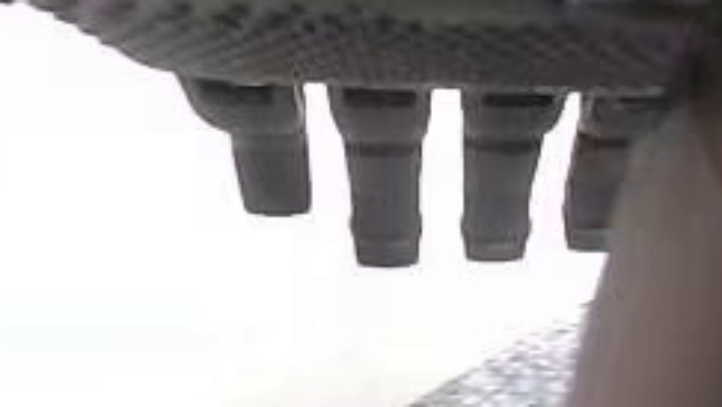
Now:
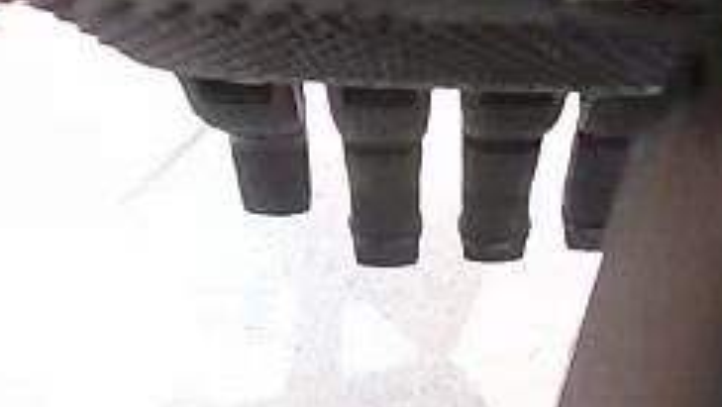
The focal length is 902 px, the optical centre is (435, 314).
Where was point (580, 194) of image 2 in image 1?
on the gripper
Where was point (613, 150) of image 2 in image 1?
on the gripper
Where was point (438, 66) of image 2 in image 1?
on the gripper
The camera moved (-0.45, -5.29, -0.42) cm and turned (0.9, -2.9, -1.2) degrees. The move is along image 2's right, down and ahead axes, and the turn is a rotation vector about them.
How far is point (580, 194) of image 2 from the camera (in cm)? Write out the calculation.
In image 1: it moves with the camera, so can't triangulate
Depth ≈ 15.0 cm
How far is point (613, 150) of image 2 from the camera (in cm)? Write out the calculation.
In image 1: it moves with the camera, so can't triangulate
Depth ≈ 13.6 cm
